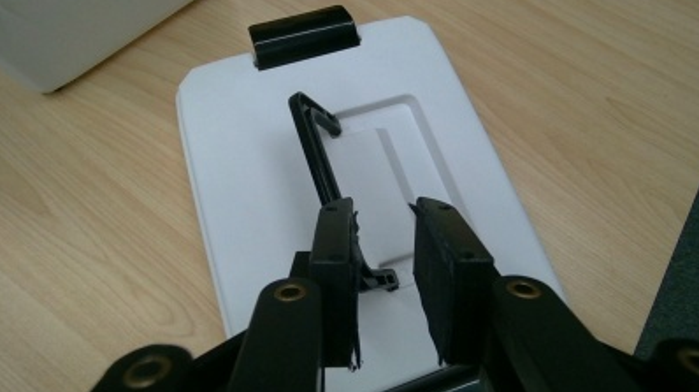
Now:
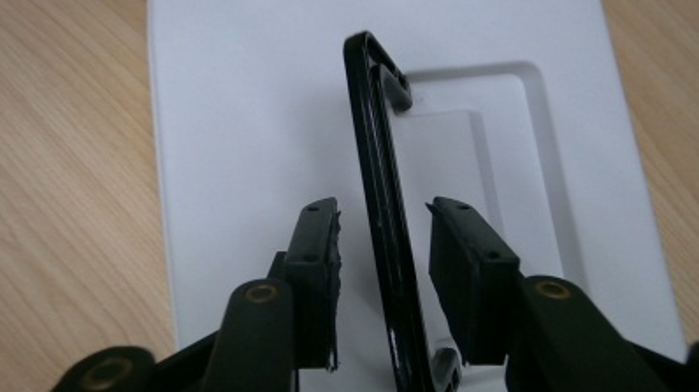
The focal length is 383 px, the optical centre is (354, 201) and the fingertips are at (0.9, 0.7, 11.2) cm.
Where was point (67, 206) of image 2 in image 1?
[137, 233]
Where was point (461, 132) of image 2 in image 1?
[375, 142]
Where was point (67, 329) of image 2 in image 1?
[147, 310]
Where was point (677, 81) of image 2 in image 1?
[511, 86]
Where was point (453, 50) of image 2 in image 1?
[363, 94]
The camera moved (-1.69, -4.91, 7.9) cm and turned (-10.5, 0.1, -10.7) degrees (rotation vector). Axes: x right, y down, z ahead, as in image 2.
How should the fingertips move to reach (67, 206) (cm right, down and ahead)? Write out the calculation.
Match in image 1: (137, 233)
Lens distortion: small
Without the rotation = (137, 233) rotated by (10.5, -0.1, 10.7) degrees = (138, 121)
Disparity in y = 121 − 206 = -85 px
Pixels from centre = 121 − 201 = -80 px
Depth = (focal length × move down − pixels from centre × move ahead) / disparity = (383 × (-4.91) − (-80) × 7.9) / (-85) = (-1880.53 − (-632)) / (-85) = -1248.53 / (-85) = 14.7 cm
Right of the camera = (x − centre x) × depth / focal length = (67 − 354) × 14.7 / 383 = -11.0 cm
Down from the camera = (y − centre y) × depth / focal length = (206 − 201) × 14.7 / 383 = 0.2 cm
From the fingertips = (right, down, depth) − fingertips = (-11.0, 0.2, 14.7) − (0.9, 0.7, 11.2) = (-11.9, -0.5, 3.5) cm
Between the fingers? no
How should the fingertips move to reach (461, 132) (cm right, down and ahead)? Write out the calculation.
Match in image 1: (375, 142)
Lens distortion: small
Without the rotation = (375, 142) rotated by (10.5, -0.1, 10.7) degrees = (393, 73)
Disparity in x = 393 − 461 = -68 px
Pixels from centre = 393 − 354 = 39 px
Depth = (focal length × move right − pixels from centre × move ahead) / disparity = (383 × (-1.69) − 39 × 7.9) / (-68) = (-647.27 − 308.1) / (-68) = -955.37 / (-68) = 14.0 cm
Right of the camera = (x − centre x) × depth / focal length = (461 − 354) × 14.0 / 383 = 3.9 cm
Down from the camera = (y − centre y) × depth / focal length = (132 − 201) × 14.0 / 383 = -2.5 cm
From the fingertips = (right, down, depth) − fingertips = (3.9, -2.5, 14.0) − (0.9, 0.7, 11.2) = (3.0, -3.2, 2.8) cm
Between the fingers? no
